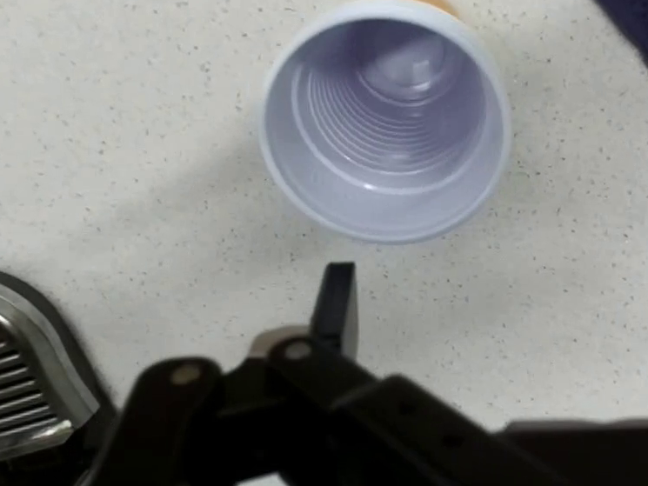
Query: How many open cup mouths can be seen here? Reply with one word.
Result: One
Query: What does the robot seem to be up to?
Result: Reaching for a cup
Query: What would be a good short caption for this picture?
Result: Robot gripper near a plastic cup
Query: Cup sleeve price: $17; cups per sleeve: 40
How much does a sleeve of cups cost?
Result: A sleeve of cups costs $17.
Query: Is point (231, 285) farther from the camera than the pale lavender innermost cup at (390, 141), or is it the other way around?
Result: point (231, 285)
